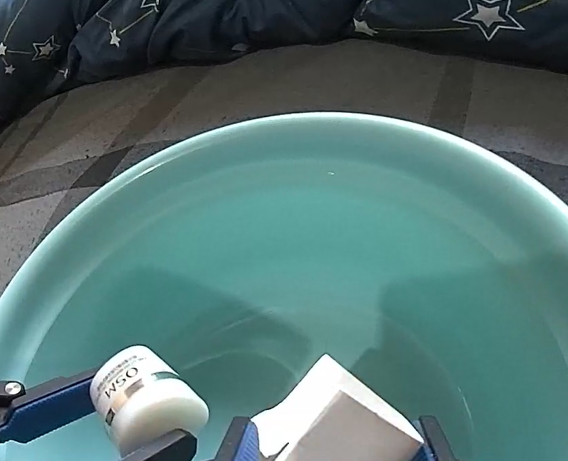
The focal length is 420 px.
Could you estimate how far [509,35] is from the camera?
0.964ft

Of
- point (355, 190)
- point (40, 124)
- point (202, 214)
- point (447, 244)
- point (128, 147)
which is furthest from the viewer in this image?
point (40, 124)

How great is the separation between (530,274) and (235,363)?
6.00 inches

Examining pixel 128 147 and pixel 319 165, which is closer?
pixel 319 165

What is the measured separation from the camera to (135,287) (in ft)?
0.681

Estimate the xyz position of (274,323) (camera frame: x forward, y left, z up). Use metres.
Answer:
(0.215, 0.005, -0.048)

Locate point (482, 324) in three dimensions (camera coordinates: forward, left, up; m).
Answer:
(0.144, -0.076, -0.034)

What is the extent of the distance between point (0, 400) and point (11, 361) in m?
0.052

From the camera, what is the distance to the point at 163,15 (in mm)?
407

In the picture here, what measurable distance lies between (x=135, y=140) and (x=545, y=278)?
1.278 feet

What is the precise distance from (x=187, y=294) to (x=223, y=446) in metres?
0.130

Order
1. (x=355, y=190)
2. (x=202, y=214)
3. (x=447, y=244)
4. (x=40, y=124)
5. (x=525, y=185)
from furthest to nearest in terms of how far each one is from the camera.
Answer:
(x=40, y=124)
(x=202, y=214)
(x=355, y=190)
(x=447, y=244)
(x=525, y=185)

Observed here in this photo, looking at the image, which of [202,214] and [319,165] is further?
[202,214]

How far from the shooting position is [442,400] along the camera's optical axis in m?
0.161

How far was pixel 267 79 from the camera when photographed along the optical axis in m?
0.406

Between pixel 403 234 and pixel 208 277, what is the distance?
10.3 cm

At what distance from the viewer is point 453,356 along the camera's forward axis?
0.527 feet

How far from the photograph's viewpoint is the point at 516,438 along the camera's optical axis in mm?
120

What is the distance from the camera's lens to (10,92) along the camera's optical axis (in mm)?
579

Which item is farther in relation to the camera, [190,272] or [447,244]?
[190,272]

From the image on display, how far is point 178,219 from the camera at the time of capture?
20.4cm

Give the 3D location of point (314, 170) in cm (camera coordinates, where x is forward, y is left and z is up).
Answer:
(18.4, -1.3, 2.7)

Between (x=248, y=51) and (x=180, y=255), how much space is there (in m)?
0.336
